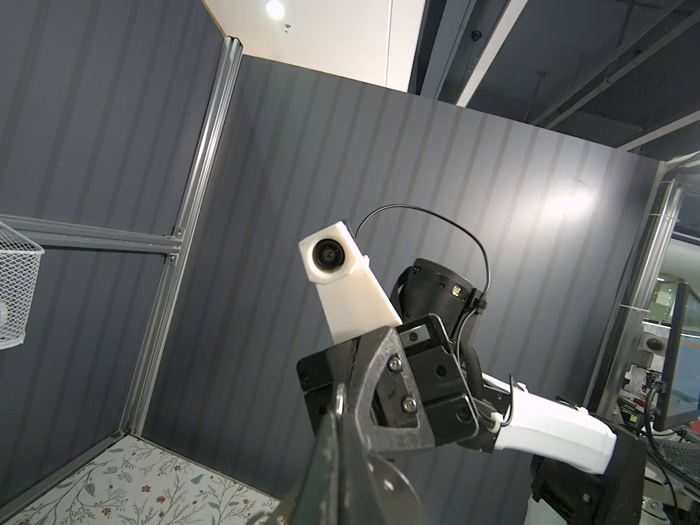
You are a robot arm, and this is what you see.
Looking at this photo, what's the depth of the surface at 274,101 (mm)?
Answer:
711 millimetres
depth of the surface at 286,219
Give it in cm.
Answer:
71.2 centimetres
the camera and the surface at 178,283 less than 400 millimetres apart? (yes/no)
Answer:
no
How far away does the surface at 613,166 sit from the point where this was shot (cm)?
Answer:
66.4 centimetres
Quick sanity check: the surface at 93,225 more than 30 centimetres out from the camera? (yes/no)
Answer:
yes
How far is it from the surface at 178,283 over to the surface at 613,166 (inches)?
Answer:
40.7 inches
